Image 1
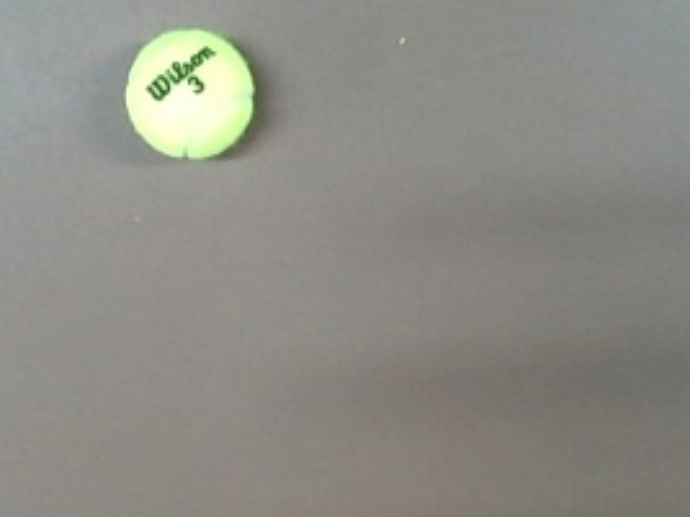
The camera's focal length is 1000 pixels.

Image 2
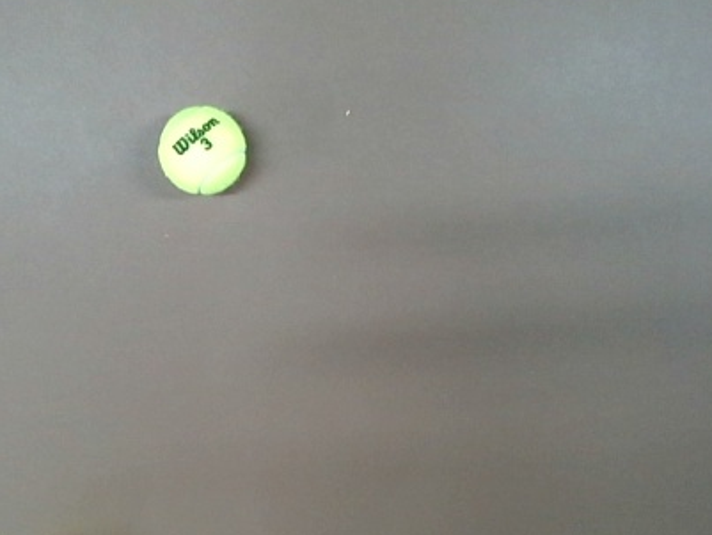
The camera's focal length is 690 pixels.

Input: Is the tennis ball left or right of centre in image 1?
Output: Left
